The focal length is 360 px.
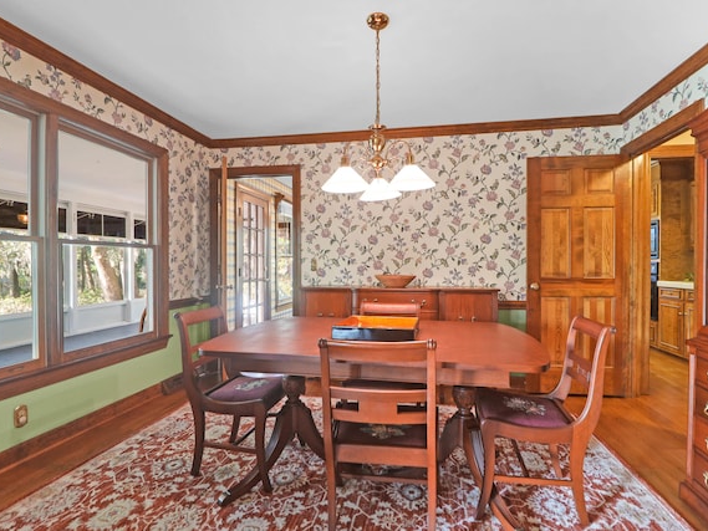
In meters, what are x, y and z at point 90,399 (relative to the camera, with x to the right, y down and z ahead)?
(-1.87, 0.96, 2.61)

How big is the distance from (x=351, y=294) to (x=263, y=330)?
1.32 metres

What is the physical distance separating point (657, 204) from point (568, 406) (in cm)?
357

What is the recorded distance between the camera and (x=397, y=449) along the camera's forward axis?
1.45 metres

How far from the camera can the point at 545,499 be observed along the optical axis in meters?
1.75

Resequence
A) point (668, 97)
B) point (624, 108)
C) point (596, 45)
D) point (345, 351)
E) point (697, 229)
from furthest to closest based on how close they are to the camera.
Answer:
point (624, 108) → point (668, 97) → point (596, 45) → point (697, 229) → point (345, 351)

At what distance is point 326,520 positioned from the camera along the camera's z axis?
1.64 metres

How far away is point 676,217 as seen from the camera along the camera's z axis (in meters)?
4.70

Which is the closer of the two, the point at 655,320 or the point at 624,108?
the point at 624,108

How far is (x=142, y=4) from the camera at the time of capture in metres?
1.84

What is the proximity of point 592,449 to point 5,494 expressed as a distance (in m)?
3.30

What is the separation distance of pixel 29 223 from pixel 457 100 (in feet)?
10.2

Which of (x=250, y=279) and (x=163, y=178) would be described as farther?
(x=250, y=279)

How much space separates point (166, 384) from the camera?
3.29 m

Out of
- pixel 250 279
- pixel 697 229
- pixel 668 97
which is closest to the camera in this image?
pixel 697 229

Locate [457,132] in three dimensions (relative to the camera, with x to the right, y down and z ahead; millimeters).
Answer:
(1001, -1286, 3462)

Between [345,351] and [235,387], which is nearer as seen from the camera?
[345,351]

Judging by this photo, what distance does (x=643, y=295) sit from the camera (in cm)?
310

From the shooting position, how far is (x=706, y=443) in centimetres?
158

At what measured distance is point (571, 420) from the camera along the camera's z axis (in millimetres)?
1618

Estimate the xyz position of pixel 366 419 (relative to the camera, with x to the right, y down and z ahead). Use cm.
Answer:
(5, 60, 139)

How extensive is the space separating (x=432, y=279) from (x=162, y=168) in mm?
2707

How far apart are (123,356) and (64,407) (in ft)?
1.63
